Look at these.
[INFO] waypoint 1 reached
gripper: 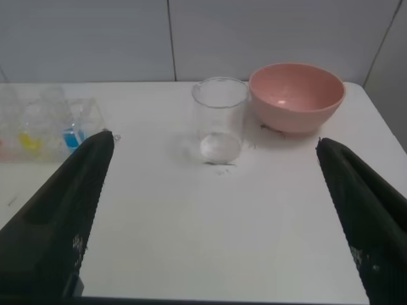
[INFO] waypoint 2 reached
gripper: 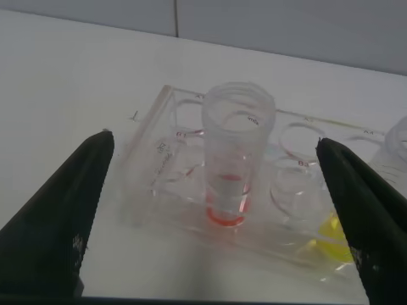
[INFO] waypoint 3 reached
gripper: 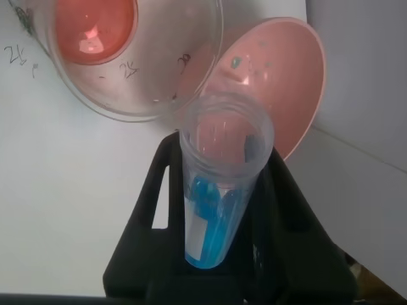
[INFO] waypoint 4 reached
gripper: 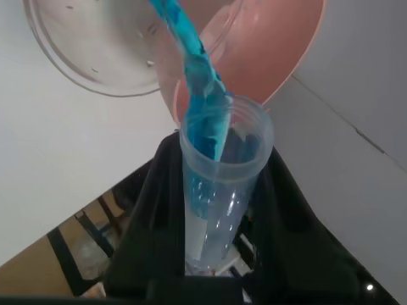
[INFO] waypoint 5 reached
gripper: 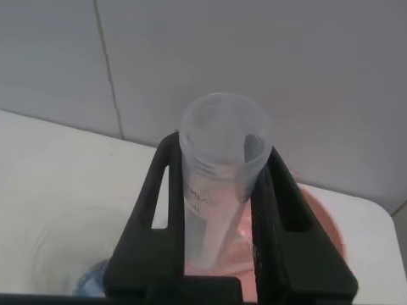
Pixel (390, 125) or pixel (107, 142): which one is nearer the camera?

pixel (390, 125)

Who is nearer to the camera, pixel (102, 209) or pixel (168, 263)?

pixel (168, 263)

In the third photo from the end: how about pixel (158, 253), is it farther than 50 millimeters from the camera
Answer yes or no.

Yes.

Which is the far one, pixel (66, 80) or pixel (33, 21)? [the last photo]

pixel (66, 80)

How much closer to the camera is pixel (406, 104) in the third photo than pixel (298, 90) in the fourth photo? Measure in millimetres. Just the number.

142

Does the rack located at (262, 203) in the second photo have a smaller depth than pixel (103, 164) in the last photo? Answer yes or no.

Yes.

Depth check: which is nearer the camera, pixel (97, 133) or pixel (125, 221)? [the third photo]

pixel (97, 133)

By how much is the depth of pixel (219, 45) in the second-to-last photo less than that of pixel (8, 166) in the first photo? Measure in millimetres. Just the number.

159

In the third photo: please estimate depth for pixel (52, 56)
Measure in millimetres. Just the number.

190

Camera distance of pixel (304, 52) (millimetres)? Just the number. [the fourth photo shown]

261

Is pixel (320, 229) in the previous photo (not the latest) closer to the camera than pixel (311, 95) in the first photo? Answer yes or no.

Yes.

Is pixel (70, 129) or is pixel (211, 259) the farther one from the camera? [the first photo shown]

pixel (70, 129)

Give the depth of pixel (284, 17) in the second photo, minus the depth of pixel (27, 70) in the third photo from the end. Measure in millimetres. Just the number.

134

